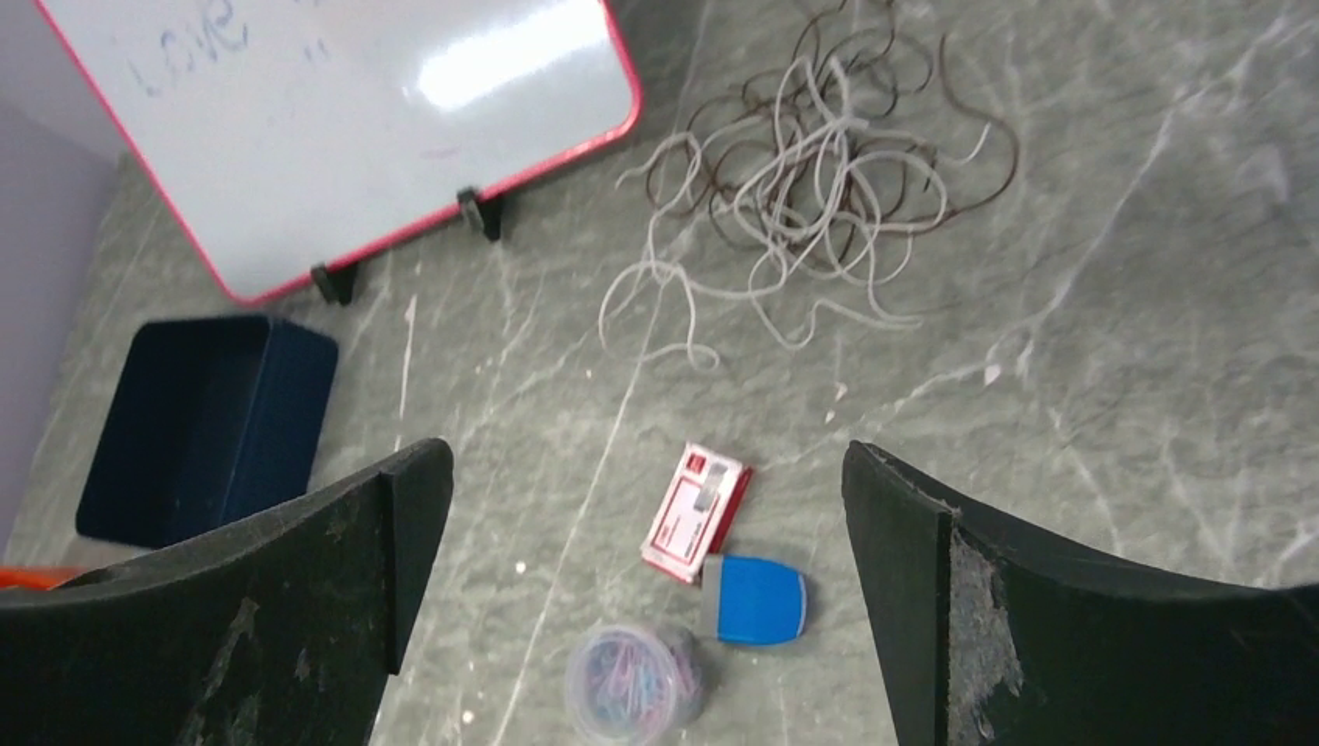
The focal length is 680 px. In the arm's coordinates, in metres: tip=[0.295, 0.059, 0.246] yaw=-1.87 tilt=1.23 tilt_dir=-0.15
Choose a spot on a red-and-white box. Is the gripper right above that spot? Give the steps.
Red-and-white box: at (706, 488)
Going straight down, the gripper lands at: (837, 539)
Gap right in the picture ≈ -0.068 m
Gap up in the picture ≈ 0.029 m
Picture right, in the arm's axes = (cos(yaw), sin(yaw)) = (cos(-1.87), sin(-1.87)) = (-0.295, -0.956)
Picture up, in the arm's axes = (-sin(yaw), cos(yaw)) = (0.956, -0.295)
Move = gap right × picture right + gap up × picture up = -0.068 × (-0.295, -0.956) + 0.029 × (0.956, -0.295) = (0.048, 0.056) m
New position = tip + move = (0.295, 0.059) + (0.048, 0.056) = (0.343, 0.115) m
Distance to move = √(0.048² + 0.056²) = 0.074 m
Lined up (within 0.02 m)? 0.074 ≥ 0.02, so no
